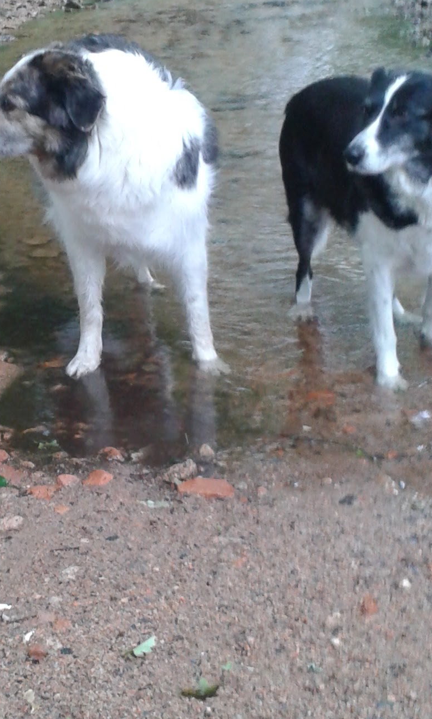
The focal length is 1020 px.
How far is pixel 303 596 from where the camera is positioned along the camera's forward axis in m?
3.45

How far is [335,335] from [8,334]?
1.75 meters

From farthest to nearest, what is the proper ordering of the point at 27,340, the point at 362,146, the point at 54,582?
the point at 27,340, the point at 362,146, the point at 54,582

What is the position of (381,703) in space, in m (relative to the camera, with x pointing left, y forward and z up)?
(-0.46, 3.01, -0.97)

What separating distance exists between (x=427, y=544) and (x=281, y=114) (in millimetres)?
5694

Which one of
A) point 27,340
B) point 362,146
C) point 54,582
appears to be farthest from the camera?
point 27,340

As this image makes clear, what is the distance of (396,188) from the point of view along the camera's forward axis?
454cm

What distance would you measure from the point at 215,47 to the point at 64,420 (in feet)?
24.0

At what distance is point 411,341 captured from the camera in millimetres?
5353

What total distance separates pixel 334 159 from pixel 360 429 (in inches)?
54.8

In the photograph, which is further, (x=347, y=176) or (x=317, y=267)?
(x=317, y=267)

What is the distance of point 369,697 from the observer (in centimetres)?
303

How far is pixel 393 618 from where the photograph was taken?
3.36m

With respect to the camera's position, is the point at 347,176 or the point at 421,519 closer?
the point at 421,519

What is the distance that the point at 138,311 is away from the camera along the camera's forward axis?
5.81 m

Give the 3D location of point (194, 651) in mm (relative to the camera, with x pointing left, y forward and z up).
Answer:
(70, 3201, -892)

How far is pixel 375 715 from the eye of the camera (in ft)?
9.72

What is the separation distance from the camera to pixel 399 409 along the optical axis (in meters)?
4.75

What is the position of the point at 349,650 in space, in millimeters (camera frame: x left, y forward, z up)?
(-403, 3214, -882)

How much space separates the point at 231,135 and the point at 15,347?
3.64 metres

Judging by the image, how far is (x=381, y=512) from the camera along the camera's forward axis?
3.96 m

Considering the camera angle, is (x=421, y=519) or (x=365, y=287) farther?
(x=365, y=287)

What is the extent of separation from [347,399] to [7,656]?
224 cm
